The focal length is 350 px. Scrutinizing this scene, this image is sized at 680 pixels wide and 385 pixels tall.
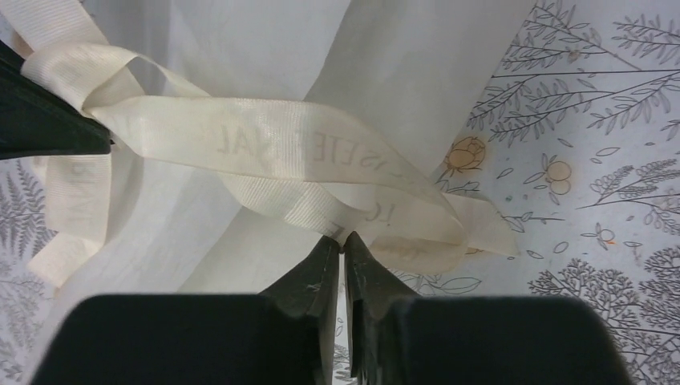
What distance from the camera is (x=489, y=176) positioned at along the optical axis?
0.181 metres

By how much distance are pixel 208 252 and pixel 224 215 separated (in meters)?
0.029

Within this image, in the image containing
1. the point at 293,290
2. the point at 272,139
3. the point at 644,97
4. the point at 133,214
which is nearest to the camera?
the point at 293,290

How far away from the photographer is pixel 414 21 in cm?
18.5

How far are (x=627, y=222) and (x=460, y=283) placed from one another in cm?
8.2

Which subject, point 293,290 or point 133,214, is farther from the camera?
point 133,214

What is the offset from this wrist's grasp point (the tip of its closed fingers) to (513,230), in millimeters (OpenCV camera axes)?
(88, -1, 28)

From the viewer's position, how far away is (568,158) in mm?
168

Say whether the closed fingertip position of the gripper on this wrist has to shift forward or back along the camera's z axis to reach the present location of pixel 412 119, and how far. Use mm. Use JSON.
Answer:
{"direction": "forward", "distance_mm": 41}

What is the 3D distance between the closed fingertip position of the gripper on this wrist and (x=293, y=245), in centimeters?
7.3

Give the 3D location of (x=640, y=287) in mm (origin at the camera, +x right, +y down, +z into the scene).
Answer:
(138, 42, 159)

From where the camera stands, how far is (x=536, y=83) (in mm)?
172

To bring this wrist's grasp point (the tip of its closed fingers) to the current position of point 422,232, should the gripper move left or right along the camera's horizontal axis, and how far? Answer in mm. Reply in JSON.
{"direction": "right", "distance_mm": 39}

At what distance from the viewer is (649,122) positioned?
0.515 ft

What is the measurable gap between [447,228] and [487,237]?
0.080 feet

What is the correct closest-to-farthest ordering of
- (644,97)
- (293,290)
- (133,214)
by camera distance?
(293,290) < (644,97) < (133,214)

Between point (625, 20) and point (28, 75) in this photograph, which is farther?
point (625, 20)

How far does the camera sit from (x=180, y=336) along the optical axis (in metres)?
0.031

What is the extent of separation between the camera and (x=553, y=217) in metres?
0.171

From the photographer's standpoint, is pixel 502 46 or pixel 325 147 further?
pixel 502 46

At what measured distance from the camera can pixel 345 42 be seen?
0.201 meters

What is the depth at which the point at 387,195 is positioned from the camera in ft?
0.482

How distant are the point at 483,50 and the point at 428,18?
33mm

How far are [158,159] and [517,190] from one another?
16.9 centimetres

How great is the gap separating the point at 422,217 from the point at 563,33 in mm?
114

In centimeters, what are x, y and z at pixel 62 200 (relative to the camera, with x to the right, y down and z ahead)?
(-14.0, 0.2, 17.1)

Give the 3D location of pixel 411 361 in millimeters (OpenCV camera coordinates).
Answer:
(6, 15, 31)
